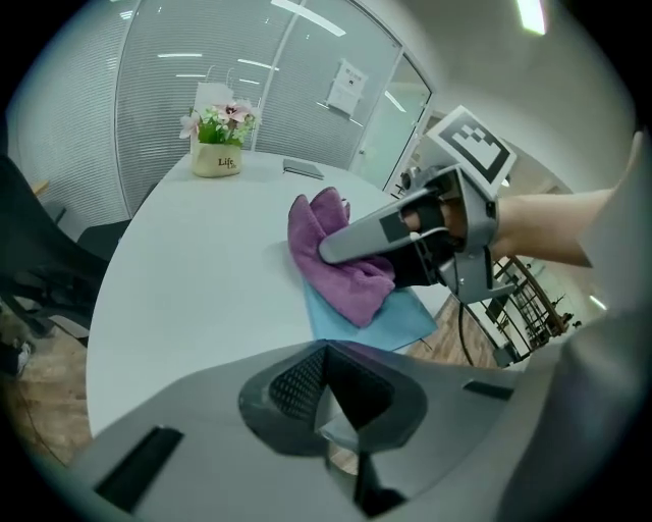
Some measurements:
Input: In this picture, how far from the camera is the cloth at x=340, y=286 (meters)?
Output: 0.136m.
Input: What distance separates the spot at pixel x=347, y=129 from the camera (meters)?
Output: 1.312m.
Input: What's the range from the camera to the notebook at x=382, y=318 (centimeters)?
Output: 14.9cm.
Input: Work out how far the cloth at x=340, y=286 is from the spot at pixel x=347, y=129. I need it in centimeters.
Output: 185.4cm.
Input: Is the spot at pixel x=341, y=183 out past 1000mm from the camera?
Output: No.
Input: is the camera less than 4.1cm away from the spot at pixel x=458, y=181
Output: No.
